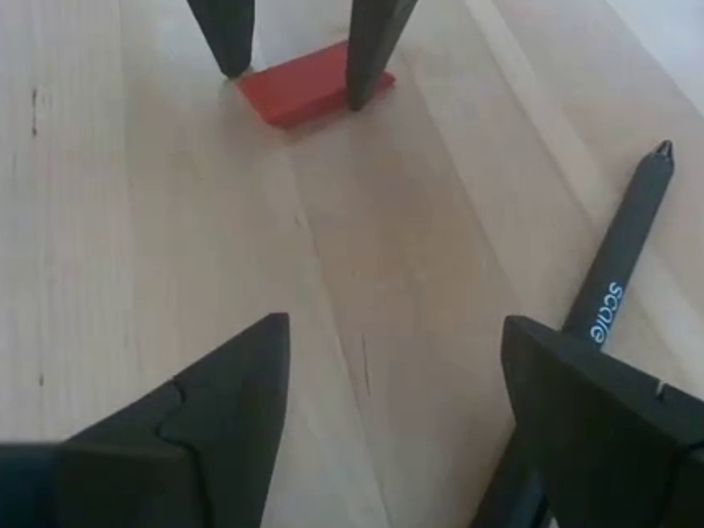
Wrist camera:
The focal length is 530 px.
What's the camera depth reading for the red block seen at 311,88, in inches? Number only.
6.7

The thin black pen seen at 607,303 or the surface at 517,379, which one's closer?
surface at 517,379

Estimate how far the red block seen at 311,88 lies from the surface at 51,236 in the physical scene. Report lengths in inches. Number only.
3.5

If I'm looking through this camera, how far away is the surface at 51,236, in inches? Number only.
5.6

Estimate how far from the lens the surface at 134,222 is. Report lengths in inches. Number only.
5.7

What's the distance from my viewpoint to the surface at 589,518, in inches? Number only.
3.0

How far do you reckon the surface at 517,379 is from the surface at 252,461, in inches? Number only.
1.9

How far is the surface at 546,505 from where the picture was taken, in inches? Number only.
4.4

